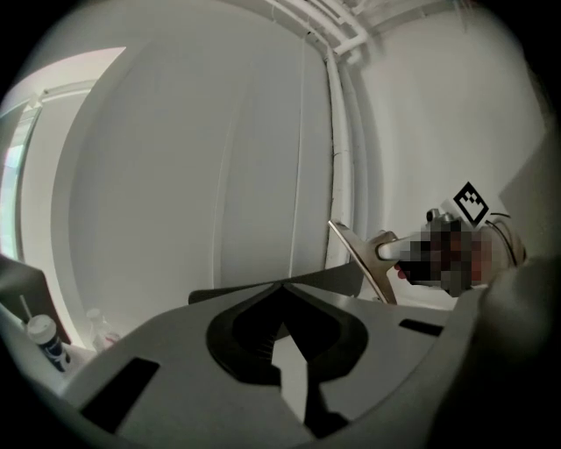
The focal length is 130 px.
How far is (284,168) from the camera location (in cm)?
46.9

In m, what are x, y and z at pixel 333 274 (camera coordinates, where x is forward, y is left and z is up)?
(0.436, -0.187, -0.184)

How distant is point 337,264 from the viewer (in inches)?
22.70

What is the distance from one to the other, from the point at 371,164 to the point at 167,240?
1162 millimetres

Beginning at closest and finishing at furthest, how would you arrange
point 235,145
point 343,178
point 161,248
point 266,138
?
point 161,248
point 235,145
point 266,138
point 343,178

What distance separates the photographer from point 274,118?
0.429 m

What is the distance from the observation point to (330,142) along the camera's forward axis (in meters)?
0.623

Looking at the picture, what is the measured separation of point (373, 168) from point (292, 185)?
728mm

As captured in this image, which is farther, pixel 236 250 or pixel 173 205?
pixel 236 250

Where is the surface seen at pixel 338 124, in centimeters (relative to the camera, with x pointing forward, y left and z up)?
(59.1, -31.5, 53.7)

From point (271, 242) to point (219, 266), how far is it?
7.34 inches

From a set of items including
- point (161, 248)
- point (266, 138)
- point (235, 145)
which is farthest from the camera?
point (266, 138)

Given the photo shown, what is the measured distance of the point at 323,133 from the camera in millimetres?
594

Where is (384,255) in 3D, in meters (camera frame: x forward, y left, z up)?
(0.158, -0.147, -0.046)

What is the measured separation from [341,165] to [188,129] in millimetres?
632

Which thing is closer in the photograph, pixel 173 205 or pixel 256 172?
pixel 173 205

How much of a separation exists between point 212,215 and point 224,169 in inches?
5.35

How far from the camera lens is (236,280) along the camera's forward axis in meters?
0.390

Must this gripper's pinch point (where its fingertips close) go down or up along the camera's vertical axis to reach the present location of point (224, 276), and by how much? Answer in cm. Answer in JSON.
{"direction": "down", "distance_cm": 10.9}

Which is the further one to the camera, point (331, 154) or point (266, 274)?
point (331, 154)

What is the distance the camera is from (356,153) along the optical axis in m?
0.691

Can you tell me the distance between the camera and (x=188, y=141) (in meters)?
0.280

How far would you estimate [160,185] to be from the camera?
0.838ft

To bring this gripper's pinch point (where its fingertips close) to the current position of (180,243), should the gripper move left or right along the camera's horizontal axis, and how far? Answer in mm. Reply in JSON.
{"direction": "left", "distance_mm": 271}

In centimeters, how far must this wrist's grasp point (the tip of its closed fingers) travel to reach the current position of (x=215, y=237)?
30.8

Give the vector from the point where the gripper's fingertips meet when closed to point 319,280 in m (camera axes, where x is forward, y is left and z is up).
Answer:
(0.286, -0.115, -0.129)

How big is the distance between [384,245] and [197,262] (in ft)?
1.374
